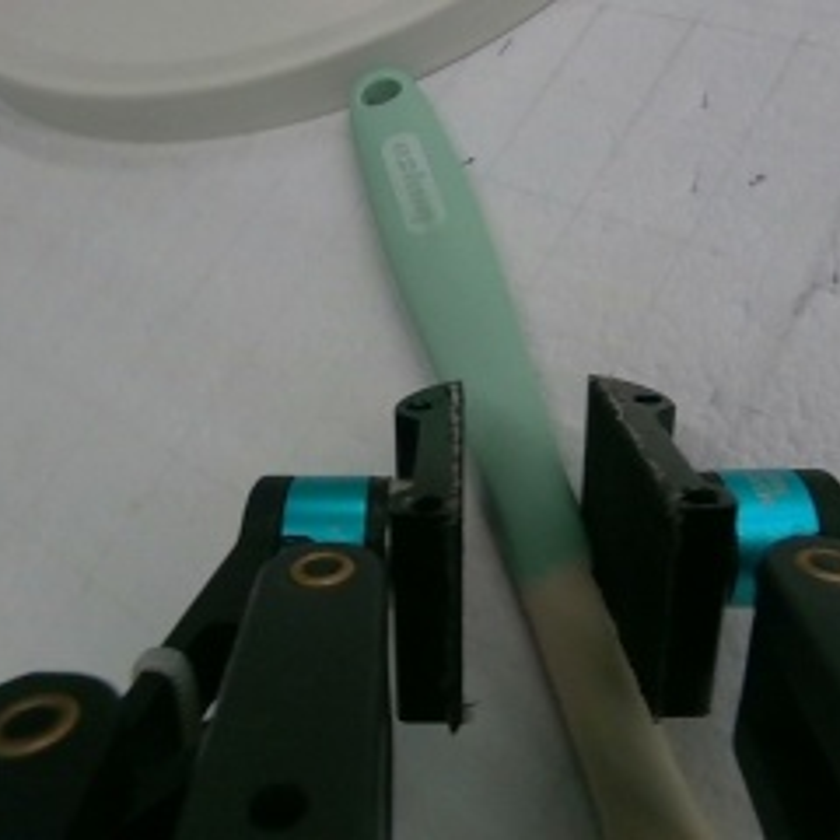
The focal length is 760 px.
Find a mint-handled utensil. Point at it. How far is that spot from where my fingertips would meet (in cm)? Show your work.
Where the fingertips would meet: at (509, 463), depth ≈ 11.2 cm
Mint-handled utensil: at (428, 218), depth ≈ 13.2 cm
Forward = object depth − fingertip depth = 13.2 − 11.2 = 2.0 cm
Right of the fingertips ≈ -1.2 cm
Down from the fingertips ≈ -4.1 cm
Distance = √(forward² + right² + down²) = √(2.0² + (-1.2)² + (-4.1)²) = 4.7 cm
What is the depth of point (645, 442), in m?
0.079
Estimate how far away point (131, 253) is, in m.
0.152
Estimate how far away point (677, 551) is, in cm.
7.0
